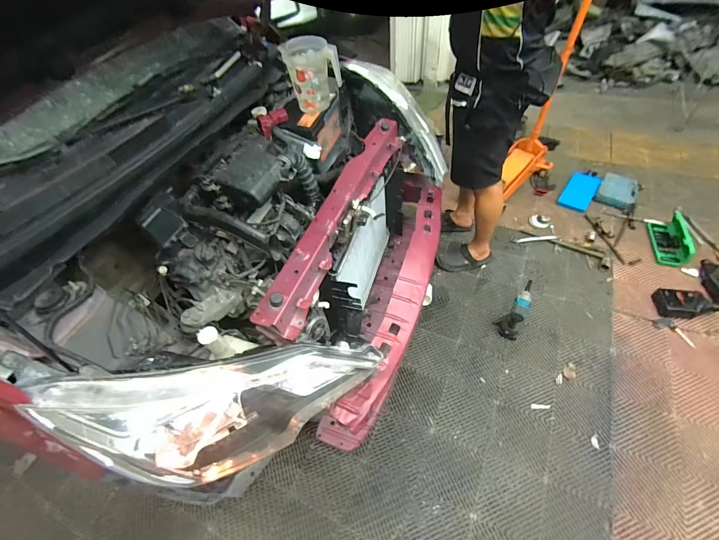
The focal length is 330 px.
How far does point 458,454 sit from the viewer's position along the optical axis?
1272 millimetres

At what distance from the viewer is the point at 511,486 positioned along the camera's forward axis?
1197 mm

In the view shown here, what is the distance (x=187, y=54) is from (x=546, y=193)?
2073 mm

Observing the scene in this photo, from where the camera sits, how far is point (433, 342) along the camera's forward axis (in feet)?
5.13

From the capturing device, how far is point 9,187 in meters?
0.79

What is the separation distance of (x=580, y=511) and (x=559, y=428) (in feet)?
0.85

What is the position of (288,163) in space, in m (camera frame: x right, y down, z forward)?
(-0.221, -0.331, 1.036)

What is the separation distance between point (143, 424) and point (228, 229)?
0.49 m

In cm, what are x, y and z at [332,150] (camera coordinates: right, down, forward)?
(-11.0, -47.7, 133.6)

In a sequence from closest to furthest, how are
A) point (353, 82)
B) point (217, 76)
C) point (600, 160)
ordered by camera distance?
1. point (217, 76)
2. point (353, 82)
3. point (600, 160)

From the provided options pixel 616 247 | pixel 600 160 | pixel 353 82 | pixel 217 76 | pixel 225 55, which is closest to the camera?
pixel 217 76

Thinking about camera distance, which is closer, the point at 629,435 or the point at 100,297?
the point at 100,297

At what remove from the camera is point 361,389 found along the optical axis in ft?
2.94

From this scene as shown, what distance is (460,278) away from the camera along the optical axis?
1.78m

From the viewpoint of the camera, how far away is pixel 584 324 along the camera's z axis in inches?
61.14

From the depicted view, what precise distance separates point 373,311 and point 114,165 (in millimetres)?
993

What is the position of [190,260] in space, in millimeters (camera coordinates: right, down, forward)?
(-482, -26, 950)

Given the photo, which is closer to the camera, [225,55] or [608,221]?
[225,55]

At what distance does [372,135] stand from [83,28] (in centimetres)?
79.3

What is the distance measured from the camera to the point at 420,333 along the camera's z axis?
62.83 inches

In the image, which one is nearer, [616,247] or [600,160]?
[616,247]

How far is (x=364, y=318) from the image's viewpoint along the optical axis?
1.39 metres

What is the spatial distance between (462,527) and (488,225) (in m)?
1.25
